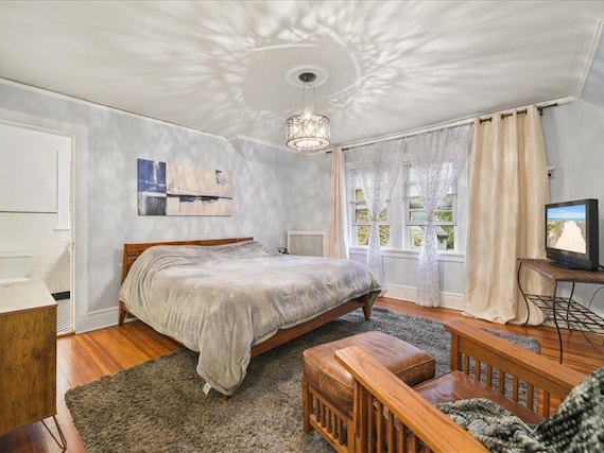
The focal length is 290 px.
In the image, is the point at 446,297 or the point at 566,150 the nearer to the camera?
the point at 566,150

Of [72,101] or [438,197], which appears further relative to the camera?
[438,197]

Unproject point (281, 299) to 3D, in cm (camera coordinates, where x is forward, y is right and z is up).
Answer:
(224, -16, -58)

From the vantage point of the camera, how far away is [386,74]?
2557 mm

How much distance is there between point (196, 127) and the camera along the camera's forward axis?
153 inches

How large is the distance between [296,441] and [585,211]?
2800 mm

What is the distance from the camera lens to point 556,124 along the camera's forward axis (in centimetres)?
324

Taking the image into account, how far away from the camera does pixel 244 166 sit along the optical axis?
4.63m

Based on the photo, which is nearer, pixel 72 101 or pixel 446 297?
pixel 72 101

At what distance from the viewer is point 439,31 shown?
2.00m

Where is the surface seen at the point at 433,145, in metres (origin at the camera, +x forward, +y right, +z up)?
(3.96, 1.80, 1.11)

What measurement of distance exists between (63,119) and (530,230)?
204 inches

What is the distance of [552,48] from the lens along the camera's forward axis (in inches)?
87.6

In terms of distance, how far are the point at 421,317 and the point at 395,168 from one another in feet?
7.09

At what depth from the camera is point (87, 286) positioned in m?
3.04

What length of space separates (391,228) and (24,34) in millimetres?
4390

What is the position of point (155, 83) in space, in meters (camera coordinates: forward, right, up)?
(2.65, -1.38, 1.35)

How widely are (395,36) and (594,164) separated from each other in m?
2.69

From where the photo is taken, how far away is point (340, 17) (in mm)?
1869

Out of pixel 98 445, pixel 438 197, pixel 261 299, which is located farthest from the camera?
pixel 438 197

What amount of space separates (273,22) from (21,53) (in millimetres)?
2009

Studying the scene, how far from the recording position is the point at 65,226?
4311 mm

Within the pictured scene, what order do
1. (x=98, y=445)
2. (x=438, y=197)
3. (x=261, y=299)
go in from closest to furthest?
(x=98, y=445) < (x=261, y=299) < (x=438, y=197)
